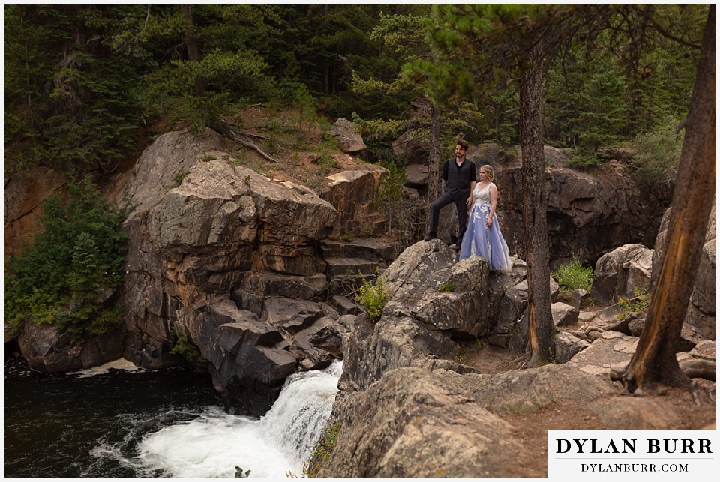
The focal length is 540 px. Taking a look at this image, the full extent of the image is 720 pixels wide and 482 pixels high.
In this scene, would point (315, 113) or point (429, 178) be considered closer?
point (429, 178)

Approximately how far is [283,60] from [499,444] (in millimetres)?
25767

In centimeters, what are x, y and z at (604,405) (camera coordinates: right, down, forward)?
(253, 171, 555)

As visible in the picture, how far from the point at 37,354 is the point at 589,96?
78.9 feet

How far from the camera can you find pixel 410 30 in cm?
1566

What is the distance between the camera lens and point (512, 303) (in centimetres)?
998

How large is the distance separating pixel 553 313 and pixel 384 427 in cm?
567

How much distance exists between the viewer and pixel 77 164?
72.8 feet

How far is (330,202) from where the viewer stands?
20.3 metres

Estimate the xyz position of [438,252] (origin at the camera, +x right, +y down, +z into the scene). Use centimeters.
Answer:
(154, 24, 1053)

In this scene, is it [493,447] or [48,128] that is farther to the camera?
[48,128]

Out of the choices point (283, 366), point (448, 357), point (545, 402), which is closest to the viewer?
point (545, 402)

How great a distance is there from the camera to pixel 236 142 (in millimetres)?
21734

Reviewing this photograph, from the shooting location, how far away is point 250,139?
73.3 feet

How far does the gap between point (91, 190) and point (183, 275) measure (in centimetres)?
634

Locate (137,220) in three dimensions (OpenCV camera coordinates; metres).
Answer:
(-7.85, -0.71, 18.95)

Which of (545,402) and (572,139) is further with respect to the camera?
(572,139)

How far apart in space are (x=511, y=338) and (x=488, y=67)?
5.36 meters

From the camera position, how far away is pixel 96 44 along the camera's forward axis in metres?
22.8

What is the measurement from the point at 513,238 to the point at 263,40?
49.8 ft

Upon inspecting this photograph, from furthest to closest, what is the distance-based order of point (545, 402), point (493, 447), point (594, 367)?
point (594, 367) → point (545, 402) → point (493, 447)

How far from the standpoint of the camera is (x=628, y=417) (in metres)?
5.17

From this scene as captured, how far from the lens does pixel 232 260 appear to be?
1756 centimetres
